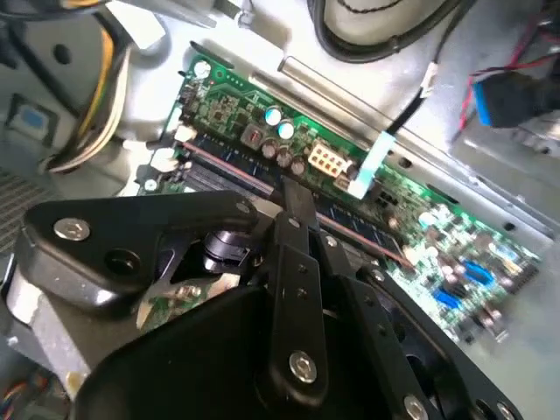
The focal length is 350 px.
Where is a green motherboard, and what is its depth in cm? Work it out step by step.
Location: (459, 267)
Endpoints: (169, 120), (522, 285)
Span in pixels = √((522 - 169)² + (285 - 120)²) = 390 px
Physical span ≈ 24.2 cm
Distance = focal length · physical span / span in pixels = 350 · 24.2 / 390 = 21.7 cm
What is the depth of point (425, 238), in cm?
21.2
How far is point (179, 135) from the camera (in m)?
0.169
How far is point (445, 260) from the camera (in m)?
0.220
